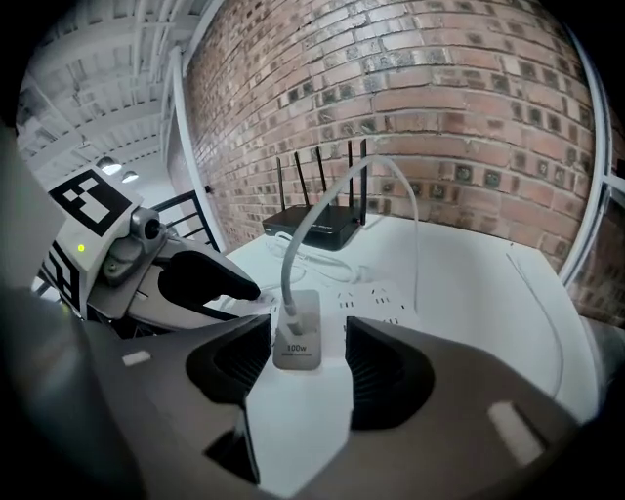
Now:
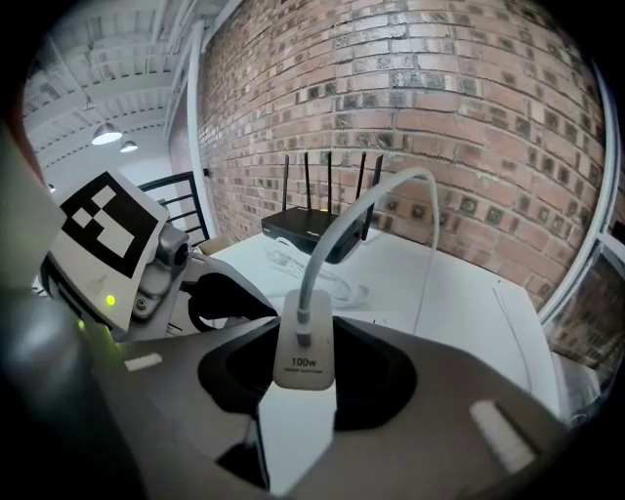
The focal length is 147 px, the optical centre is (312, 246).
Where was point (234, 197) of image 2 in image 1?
[238, 208]
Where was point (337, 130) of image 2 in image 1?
[321, 125]
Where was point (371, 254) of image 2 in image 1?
[372, 237]
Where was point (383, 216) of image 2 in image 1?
[380, 200]
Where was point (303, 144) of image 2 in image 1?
[292, 145]
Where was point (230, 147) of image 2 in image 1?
[227, 161]
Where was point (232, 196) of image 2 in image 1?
[236, 208]
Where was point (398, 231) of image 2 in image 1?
[398, 212]
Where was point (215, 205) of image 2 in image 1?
[221, 219]
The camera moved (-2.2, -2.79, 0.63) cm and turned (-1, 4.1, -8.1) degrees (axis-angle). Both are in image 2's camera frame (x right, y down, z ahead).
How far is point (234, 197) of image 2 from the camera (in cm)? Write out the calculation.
In image 1: (238, 208)
Lens distortion: too large to triangulate
Depth by eye ≈ 101.9 cm
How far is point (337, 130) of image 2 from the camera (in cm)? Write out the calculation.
In image 1: (321, 125)
Lens distortion: too large to triangulate
Depth by eye ≈ 39.5 cm
